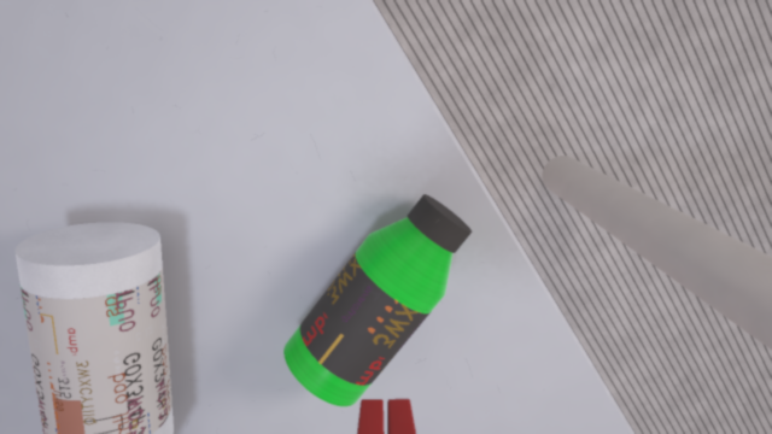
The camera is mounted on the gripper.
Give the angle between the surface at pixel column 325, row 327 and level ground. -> around 48°
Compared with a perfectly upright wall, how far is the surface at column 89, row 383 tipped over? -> around 77°
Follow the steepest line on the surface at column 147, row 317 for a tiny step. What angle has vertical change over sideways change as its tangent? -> around 68°
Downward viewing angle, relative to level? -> around 73°
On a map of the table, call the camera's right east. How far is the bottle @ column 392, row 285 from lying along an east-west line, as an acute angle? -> around 54°
